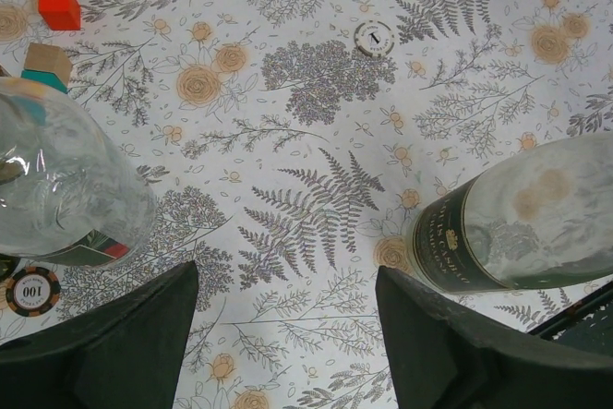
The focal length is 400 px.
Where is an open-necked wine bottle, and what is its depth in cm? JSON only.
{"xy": [568, 212], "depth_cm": 19.0}
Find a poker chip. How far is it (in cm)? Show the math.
Pixel: (32, 285)
Edge pixels: (6, 291), (59, 291)
Apparent size = 59 - 6 = 53 px
Physical size ~ 4.1 cm
Depth = focal length * physical size / apparent size = 400 * 4.1 / 53 = 30.9 cm
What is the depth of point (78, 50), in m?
0.357
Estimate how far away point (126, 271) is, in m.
0.326
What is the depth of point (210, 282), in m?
0.331
